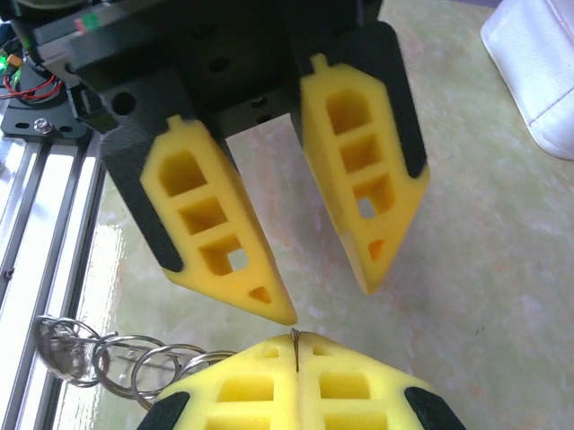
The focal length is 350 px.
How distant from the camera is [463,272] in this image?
334mm

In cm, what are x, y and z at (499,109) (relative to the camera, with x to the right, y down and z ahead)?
(27.9, -13.9, 45.1)

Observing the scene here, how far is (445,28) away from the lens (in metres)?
0.51

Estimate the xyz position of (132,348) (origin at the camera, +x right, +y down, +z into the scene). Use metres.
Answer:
(-0.113, 0.098, 0.254)

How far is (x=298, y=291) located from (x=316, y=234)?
0.184ft

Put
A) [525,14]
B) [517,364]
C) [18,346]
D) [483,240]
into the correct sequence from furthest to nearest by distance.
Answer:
[525,14] > [483,240] > [517,364] > [18,346]

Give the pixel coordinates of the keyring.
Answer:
[295,352]

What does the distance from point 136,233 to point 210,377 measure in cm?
25.0

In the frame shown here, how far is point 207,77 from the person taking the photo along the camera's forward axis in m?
0.10

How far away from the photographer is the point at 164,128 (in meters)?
0.09

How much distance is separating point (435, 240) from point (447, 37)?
0.33 m

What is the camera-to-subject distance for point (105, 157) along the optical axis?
86mm

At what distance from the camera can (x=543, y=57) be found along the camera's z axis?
0.42 m

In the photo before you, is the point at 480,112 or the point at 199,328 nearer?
the point at 199,328

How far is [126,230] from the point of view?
0.29 meters

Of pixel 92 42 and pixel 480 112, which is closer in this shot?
pixel 92 42

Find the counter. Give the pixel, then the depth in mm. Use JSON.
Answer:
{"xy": [485, 269], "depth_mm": 340}

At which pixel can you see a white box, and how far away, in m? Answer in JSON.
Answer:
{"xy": [534, 72], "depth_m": 0.429}

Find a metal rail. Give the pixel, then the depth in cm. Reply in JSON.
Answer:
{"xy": [36, 224], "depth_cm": 28.1}

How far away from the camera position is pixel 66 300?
26.2 centimetres

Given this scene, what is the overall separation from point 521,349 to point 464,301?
63mm
